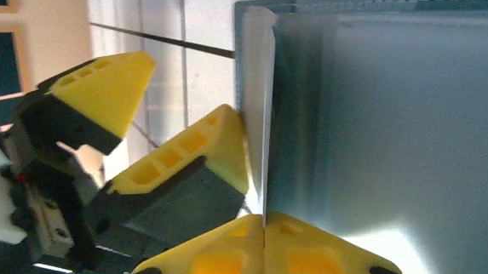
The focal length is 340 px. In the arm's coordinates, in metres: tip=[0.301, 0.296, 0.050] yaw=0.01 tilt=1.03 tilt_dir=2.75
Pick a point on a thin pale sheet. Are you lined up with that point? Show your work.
Thin pale sheet: at (259, 114)
Spot straight below the gripper: (351, 202)
Offset right in the picture: about -0.034 m
Offset up in the picture: about 0.027 m
Picture right, in the arm's axes = (cos(yaw), sin(yaw)) = (cos(0.01), sin(0.01)) = (1.000, 0.010)
Picture up, in the arm's axes = (-sin(yaw), cos(yaw)) = (-0.010, 1.000)
Move = offset right * picture right + offset up * picture up = -0.034 * (1.000, 0.010) + 0.027 * (-0.010, 1.000) = (-0.034, 0.027) m
Goal = tip + move = (0.301, 0.296) + (-0.034, 0.027) = (0.267, 0.323) m
Distance to move = sqrt((-0.034)^2 + 0.027^2) = 0.043 m
Lined up (within 0.02 m)? 0.043 >= 0.02, so no
